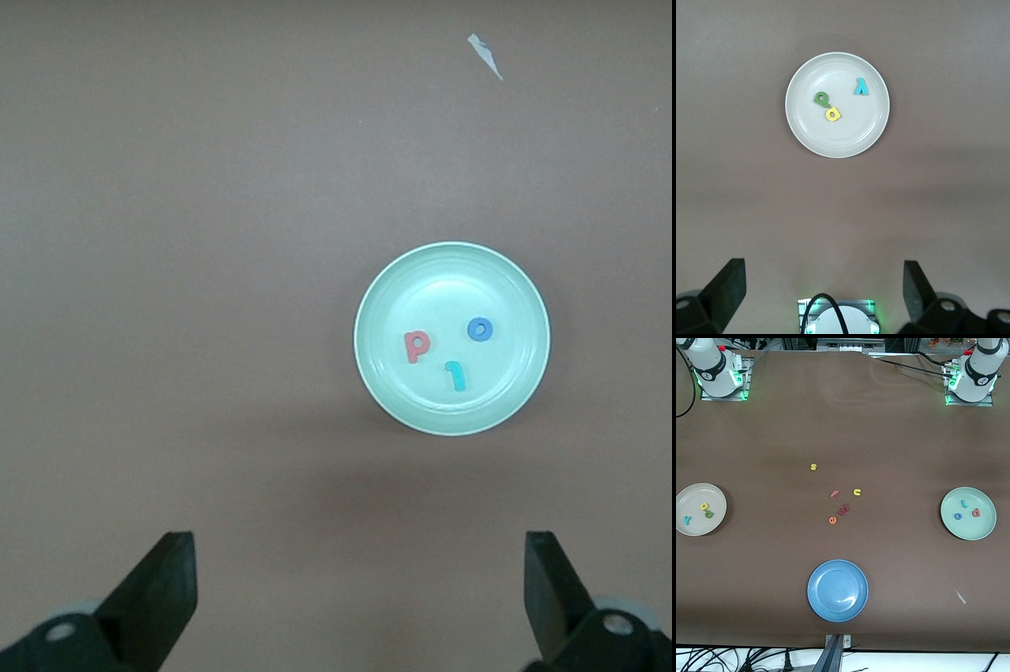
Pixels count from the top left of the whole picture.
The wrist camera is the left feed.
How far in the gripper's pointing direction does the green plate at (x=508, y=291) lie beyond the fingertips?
41.9 centimetres
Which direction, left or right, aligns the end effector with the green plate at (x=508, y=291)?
Right
